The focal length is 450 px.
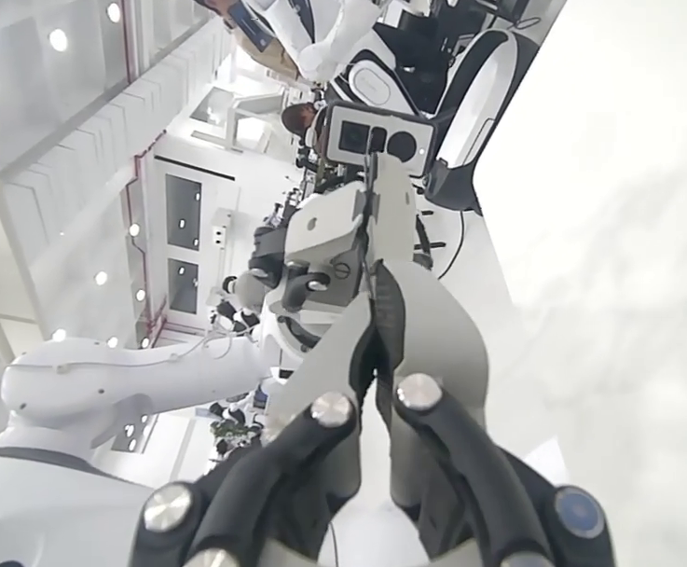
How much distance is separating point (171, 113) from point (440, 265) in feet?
16.149

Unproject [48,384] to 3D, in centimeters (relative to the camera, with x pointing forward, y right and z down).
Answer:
(49.5, -32.6, 11.5)

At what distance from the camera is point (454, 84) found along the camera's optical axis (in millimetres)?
1816

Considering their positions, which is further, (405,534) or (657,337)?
(405,534)

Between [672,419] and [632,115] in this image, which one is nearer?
[672,419]

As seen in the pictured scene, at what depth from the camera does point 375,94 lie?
1613mm

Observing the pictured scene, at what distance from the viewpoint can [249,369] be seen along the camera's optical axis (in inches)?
24.26

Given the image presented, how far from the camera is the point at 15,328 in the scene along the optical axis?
4.688 meters

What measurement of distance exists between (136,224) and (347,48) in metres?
5.336

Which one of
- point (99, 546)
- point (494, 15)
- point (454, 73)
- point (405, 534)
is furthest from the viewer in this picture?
point (494, 15)

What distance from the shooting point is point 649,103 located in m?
0.276

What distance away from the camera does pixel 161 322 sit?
638.5cm

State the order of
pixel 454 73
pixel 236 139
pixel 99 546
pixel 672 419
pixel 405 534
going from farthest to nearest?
1. pixel 236 139
2. pixel 454 73
3. pixel 405 534
4. pixel 99 546
5. pixel 672 419

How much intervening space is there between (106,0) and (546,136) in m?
6.189

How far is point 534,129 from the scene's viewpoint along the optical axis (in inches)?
16.54

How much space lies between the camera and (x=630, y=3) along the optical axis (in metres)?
0.319

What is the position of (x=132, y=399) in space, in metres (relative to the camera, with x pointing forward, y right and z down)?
(0.546, -0.260, 0.148)

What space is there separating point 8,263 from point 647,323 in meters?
5.160

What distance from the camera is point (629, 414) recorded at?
0.231 meters

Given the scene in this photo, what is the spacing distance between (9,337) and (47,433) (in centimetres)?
531.7

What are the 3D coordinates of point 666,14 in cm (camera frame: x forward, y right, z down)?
(27.9, 22.7, -18.7)

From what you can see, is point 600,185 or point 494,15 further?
point 494,15

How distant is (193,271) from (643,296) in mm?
6323
